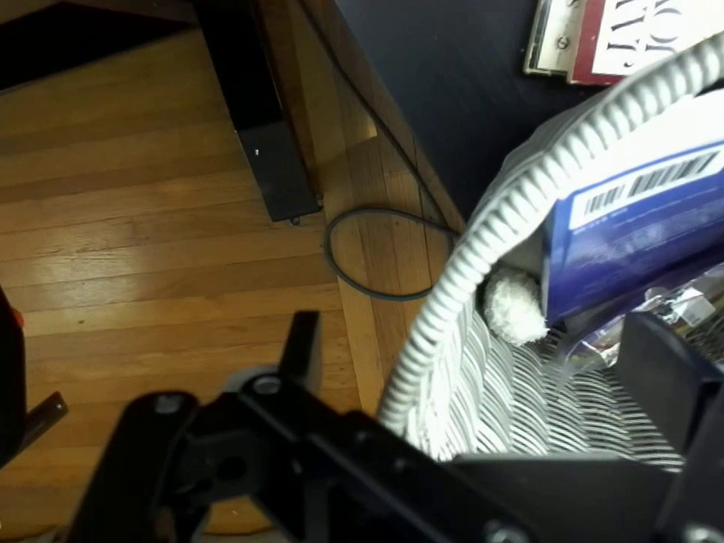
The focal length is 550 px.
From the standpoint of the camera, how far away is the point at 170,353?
1078 millimetres

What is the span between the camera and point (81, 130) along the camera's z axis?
939 millimetres

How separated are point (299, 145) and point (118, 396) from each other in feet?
2.25

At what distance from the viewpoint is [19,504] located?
1301 millimetres

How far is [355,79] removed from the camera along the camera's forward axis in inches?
33.09

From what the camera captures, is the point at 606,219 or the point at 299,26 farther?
the point at 299,26

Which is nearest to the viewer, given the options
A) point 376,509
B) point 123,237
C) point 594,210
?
point 376,509

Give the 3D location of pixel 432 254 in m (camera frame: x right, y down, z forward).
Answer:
(0.117, -0.028, 0.919)

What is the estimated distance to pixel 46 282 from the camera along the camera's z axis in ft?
3.48

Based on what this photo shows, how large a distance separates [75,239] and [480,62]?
89.2 cm

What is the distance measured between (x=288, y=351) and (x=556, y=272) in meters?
0.17

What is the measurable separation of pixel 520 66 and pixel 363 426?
32.8cm

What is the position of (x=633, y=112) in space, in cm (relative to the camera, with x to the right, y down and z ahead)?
(5.7, -3.3, 11.7)

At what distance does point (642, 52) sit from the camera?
30.3 cm

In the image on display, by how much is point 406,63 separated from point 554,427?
25.7 cm

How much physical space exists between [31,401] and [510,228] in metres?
1.31

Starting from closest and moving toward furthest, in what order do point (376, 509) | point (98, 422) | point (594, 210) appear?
point (376, 509) → point (594, 210) → point (98, 422)

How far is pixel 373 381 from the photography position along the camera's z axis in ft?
3.37

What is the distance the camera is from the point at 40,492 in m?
1.28

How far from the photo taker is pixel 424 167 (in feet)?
2.86

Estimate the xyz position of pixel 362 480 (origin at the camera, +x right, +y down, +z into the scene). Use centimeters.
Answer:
(0.0, 3.1, 8.2)

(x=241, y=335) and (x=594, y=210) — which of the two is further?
(x=241, y=335)

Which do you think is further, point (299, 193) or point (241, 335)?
point (241, 335)
